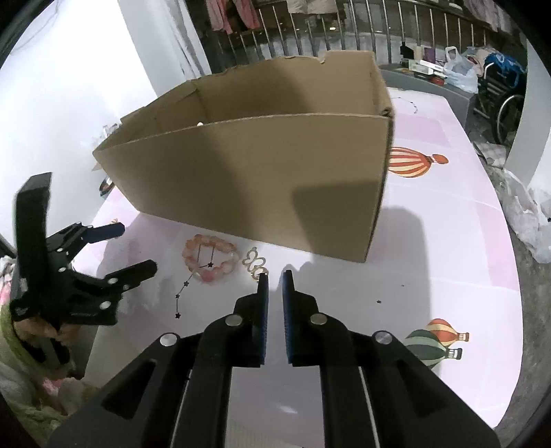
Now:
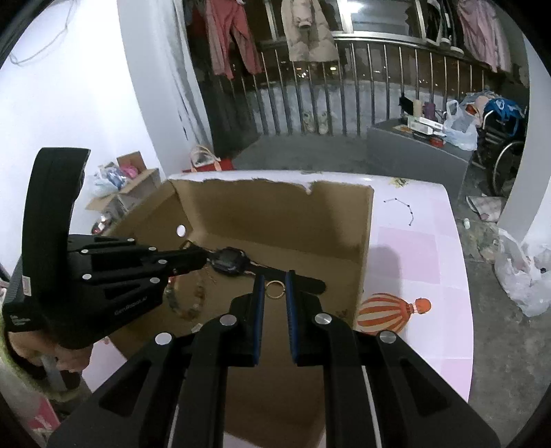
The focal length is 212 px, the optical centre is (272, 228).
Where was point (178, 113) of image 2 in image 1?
[180, 66]
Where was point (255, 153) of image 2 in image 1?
hidden
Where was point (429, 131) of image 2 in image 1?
[430, 71]
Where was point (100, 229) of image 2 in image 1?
[108, 185]
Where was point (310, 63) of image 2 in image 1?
[309, 19]
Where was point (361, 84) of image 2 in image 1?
[361, 36]
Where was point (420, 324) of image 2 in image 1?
[443, 171]
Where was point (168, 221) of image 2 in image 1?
[189, 115]
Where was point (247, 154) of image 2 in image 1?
hidden
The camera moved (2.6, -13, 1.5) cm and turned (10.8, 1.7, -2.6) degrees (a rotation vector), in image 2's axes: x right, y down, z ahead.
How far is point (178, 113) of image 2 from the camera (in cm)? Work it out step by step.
In image 1: (180, 66)
Lens distortion: too large to triangulate
Estimated depth ≈ 113.7 cm
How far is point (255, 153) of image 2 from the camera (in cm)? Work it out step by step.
In image 1: hidden, so can't triangulate
Estimated depth ≈ 193.2 cm
